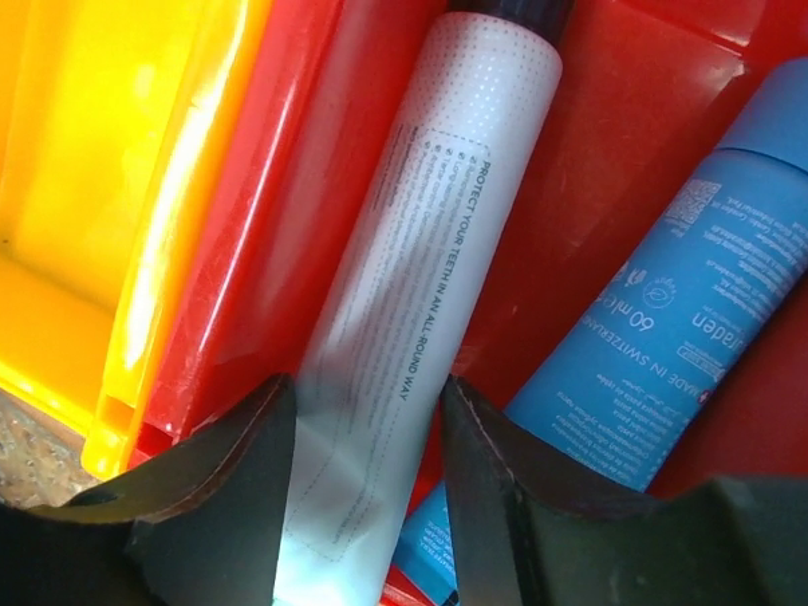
With respect to the fingers, the white-grey toothpaste tube is located on the right.
Measured from the camera, the white-grey toothpaste tube is 4.8 inches away.
